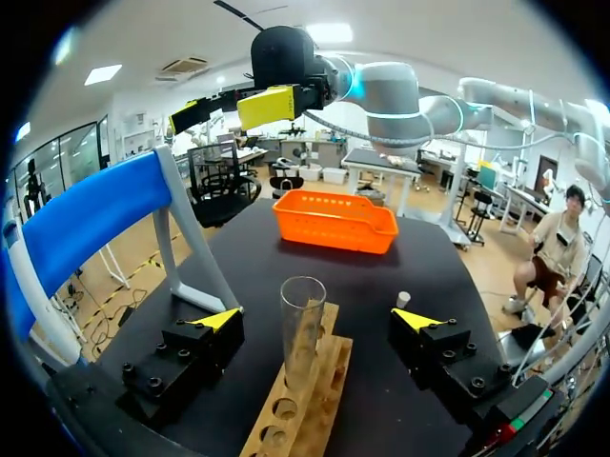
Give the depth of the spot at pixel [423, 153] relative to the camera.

414.0cm from the camera.

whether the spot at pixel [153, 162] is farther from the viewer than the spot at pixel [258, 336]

No.

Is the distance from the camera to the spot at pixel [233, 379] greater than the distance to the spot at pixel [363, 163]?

No.

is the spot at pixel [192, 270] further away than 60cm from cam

No.

